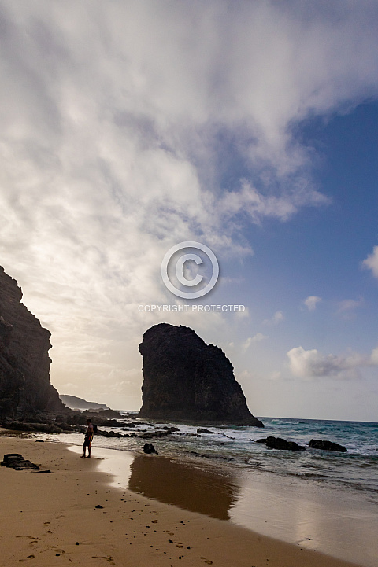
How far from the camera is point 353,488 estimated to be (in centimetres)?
1503

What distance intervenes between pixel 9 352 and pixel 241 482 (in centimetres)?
4638

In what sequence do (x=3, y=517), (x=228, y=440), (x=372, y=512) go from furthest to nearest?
(x=228, y=440), (x=372, y=512), (x=3, y=517)

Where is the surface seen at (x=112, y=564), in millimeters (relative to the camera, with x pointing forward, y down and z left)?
(5381, 4436, 1209)

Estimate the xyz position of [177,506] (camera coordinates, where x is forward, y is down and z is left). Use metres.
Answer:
(10.12, 6.65, 0.34)

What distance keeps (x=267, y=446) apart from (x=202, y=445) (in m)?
6.67

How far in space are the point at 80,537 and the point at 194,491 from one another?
273 inches

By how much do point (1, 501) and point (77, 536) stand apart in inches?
125

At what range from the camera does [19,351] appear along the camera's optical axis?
190 feet

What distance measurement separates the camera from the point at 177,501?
35.3 ft

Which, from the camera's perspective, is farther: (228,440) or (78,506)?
(228,440)

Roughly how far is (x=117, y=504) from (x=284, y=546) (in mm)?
4594

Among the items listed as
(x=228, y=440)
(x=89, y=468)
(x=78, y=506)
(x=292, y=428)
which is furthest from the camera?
(x=292, y=428)

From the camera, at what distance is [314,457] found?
27.0 meters

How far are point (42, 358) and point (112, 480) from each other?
58.9 m

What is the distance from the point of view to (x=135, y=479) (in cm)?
1411

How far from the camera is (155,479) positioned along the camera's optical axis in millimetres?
14375

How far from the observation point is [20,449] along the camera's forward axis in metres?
19.8

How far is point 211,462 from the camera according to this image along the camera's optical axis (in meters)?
21.4

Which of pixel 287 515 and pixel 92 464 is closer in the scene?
pixel 287 515

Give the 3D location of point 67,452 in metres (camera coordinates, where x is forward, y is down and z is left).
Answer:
(20.88, 10.42, 7.48)

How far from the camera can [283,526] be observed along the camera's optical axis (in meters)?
8.83
